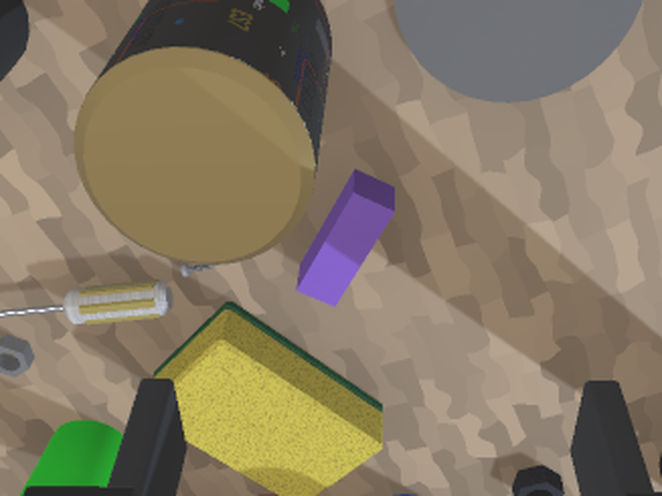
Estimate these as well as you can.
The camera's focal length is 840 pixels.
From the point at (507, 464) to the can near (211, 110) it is 0.319 meters.
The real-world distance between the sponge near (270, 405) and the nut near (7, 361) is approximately 0.148 meters.
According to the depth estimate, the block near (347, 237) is 0.376 meters from the camera.
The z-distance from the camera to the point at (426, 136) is 0.370 meters.
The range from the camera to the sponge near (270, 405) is 0.420 meters.
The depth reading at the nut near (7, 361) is 0.451 meters.
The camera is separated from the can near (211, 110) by 0.248 meters.
